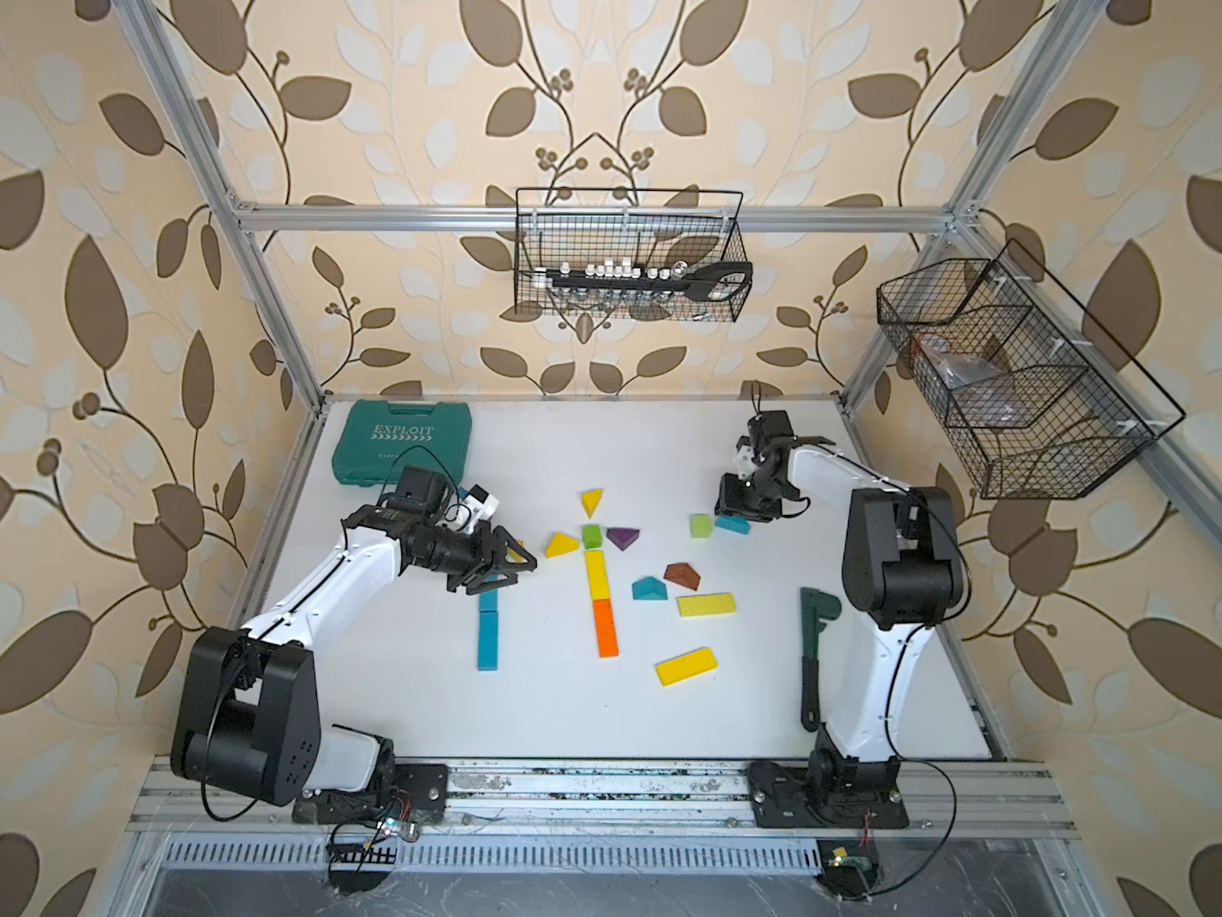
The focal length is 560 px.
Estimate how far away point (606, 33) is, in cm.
75.5
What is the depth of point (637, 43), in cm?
76.4
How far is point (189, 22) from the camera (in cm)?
75.6
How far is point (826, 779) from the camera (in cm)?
66.7
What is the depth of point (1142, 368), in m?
0.62
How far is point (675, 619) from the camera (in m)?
0.92
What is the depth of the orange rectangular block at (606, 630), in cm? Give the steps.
True span ≈ 9.4 cm
Edges: (601, 600), (611, 660)
Span in pixels = √((611 − 601)² + (660 − 600)²) = 61 px
Distance = focal length × true span ÷ span in pixels = 560 × 9.4 ÷ 61 = 86.3 cm
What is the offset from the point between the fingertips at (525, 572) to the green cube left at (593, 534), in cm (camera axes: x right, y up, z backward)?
11.3, 2.7, -19.7
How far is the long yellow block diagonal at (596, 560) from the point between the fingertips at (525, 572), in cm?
21.2
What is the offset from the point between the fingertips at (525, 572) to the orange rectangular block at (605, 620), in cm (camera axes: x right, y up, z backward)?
12.4, -9.8, -9.8
